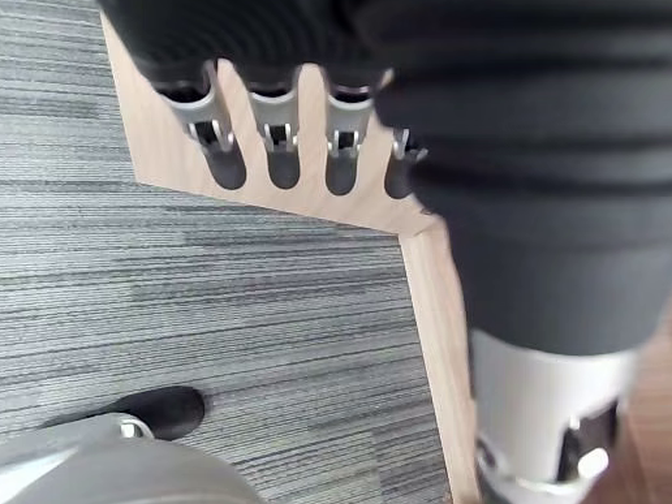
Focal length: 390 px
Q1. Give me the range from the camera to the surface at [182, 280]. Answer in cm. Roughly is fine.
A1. It's 57 centimeters away.

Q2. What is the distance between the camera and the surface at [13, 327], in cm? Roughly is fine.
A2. Its depth is about 48 centimeters.

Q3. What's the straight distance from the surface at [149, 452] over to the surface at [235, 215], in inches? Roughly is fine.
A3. Roughly 18 inches.

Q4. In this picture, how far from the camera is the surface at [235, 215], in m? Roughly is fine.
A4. Close to 0.62 meters.

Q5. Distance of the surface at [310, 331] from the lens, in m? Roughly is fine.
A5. Approximately 0.61 meters.

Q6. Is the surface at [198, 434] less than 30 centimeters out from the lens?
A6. no

